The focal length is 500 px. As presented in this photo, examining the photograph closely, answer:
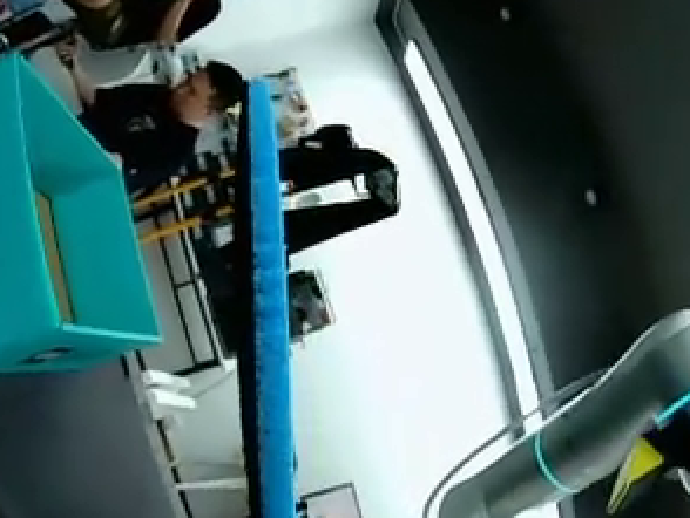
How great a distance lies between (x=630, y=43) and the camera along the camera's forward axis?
232.3 centimetres

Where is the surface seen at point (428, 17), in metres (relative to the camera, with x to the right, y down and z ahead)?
(0.688, -1.912, 3.543)

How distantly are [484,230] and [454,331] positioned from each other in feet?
2.449

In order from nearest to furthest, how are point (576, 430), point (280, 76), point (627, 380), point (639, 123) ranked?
point (627, 380) → point (576, 430) → point (639, 123) → point (280, 76)

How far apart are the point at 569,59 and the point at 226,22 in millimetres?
2334

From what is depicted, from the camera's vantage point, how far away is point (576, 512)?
9.483ft

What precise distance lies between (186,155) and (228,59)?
6.996 ft

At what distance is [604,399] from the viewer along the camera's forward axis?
49.1cm

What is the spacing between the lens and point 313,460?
3.075 meters

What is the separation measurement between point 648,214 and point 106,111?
2.917m

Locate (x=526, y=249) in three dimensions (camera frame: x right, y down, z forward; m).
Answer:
(1.228, -0.095, 3.206)

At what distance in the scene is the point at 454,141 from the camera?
3.207 m

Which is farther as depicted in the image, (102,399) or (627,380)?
(102,399)

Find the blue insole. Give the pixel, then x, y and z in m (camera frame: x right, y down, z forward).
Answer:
[268, 308], at (-0.011, 0.007, 0.070)

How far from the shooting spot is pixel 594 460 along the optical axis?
49.6cm

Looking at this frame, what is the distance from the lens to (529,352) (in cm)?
303.1

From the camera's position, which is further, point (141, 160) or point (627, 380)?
point (141, 160)

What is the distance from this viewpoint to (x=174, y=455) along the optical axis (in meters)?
2.980
